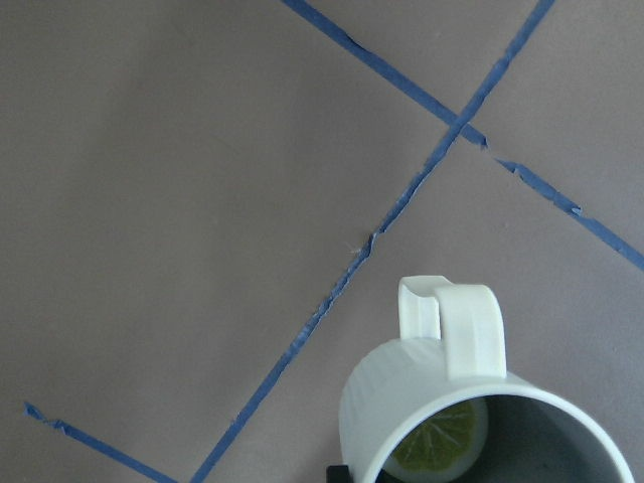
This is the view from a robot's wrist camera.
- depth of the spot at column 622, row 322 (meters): 0.420
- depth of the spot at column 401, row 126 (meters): 0.364
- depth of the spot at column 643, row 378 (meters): 0.436
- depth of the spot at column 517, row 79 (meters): 0.359
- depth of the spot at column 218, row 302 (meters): 0.393
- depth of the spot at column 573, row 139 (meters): 0.374
